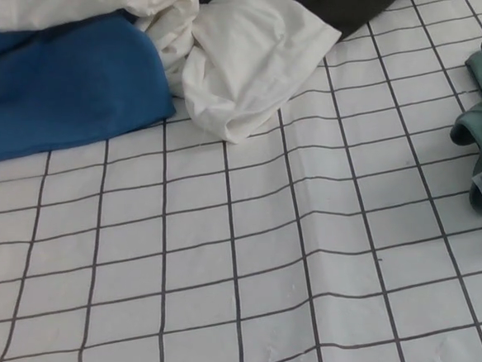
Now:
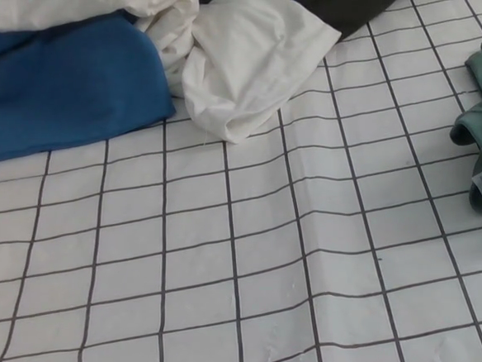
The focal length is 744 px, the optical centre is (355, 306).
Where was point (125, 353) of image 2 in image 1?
[125, 353]
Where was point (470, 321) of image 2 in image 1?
[471, 322]
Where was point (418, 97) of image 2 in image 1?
[419, 97]
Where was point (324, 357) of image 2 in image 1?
[325, 358]
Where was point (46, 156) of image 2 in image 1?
[46, 156]
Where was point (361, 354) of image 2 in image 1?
[362, 355]
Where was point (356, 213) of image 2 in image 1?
[357, 213]
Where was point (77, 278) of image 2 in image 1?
[78, 278]
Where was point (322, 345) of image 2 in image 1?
[322, 345]
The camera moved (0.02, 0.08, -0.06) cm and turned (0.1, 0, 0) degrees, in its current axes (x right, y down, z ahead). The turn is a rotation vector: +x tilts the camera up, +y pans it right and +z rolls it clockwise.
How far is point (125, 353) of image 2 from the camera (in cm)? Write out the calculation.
Match in image 1: (125, 353)
Lens distortion: small
Without the rotation = (125, 353) rotated by (-0.1, 0, 0) degrees = (125, 354)
Shift in y = 354 - 353 = 1 px, too small to triangulate
Depth ≈ 45.1 cm
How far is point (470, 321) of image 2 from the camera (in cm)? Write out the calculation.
Match in image 1: (471, 322)
Lens distortion: small
Without the rotation = (471, 322) rotated by (-0.1, 0, 0) degrees = (471, 323)
Shift in y = 323 - 321 = 2 px, too small to triangulate
Depth ≈ 43.5 cm
